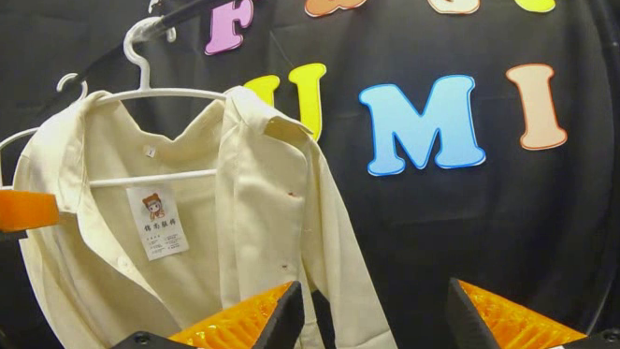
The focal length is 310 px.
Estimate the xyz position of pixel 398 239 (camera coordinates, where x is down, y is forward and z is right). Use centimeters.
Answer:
(22.4, 84.0, 25.7)

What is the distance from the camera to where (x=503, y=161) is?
72.1 centimetres

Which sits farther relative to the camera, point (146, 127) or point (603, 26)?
point (146, 127)

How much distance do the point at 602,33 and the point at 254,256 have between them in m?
1.149

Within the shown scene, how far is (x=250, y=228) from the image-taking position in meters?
0.299

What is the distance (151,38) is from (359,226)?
0.772 metres

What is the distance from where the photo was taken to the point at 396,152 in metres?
0.823

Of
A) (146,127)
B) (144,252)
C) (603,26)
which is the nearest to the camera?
(144,252)

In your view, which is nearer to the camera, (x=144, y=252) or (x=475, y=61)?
(x=144, y=252)

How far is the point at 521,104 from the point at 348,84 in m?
0.529

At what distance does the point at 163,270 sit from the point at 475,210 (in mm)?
794

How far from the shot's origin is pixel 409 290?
2.769 feet

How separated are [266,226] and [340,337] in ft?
0.712

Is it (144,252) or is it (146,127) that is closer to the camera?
(144,252)

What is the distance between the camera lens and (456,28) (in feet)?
2.401

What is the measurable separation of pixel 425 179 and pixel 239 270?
0.650m

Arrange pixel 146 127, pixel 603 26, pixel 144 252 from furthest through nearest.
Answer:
pixel 146 127, pixel 603 26, pixel 144 252

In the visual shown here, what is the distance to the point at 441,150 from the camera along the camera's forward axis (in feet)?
2.552

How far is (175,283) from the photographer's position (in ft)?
1.021

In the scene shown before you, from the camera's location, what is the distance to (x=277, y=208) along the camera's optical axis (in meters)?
0.303

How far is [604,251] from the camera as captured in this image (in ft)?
1.985

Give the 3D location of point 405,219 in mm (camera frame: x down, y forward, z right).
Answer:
(151, 829, 273)

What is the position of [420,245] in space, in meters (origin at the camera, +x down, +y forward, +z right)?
(0.245, 0.822, 0.319)
